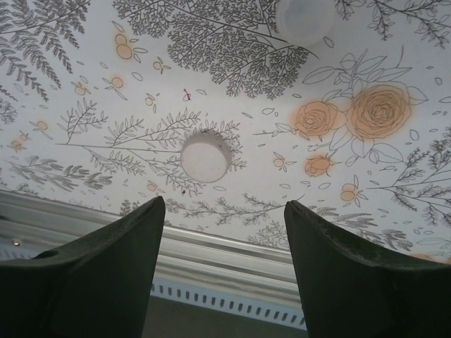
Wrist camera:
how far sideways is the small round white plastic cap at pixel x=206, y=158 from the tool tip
That's 0.6 inches to the left.

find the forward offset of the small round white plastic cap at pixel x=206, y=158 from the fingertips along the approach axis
Something like 2.4 inches.

